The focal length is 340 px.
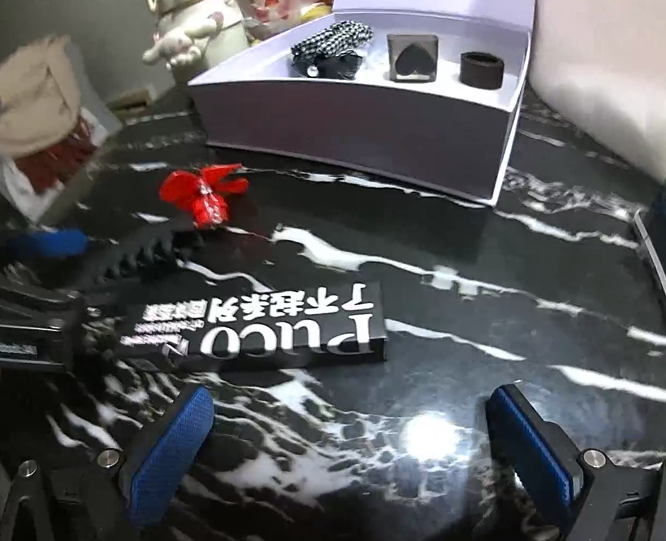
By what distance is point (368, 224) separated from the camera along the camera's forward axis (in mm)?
169

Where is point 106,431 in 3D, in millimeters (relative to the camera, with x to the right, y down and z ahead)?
(-111, 75, 121)

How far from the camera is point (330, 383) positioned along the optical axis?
0.404 ft

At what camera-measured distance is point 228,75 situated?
9.21 inches

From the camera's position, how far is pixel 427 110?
5.63 inches

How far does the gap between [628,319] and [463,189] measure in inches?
4.37

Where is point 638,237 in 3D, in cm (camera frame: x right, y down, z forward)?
(17.8, -2.3, 13.5)

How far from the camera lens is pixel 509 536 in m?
0.08

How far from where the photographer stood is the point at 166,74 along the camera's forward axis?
0.73 m

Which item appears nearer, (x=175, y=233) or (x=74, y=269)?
(x=175, y=233)

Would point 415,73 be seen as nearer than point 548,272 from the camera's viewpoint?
No

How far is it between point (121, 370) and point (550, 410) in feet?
0.64

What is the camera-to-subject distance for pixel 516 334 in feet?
0.40

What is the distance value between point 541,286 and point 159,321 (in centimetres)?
17.0

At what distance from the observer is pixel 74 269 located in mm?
194

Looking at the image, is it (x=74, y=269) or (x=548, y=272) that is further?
(x=74, y=269)

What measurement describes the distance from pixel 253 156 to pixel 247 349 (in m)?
0.16

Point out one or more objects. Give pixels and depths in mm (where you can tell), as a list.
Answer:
- white foam board [658, 41]
- grey cube [413, 57]: 242 mm
- red clip [203, 194]: 167 mm
- open lavender box [359, 128]: 173 mm
- checkered bow [331, 47]: 252 mm
- black ring [481, 68]
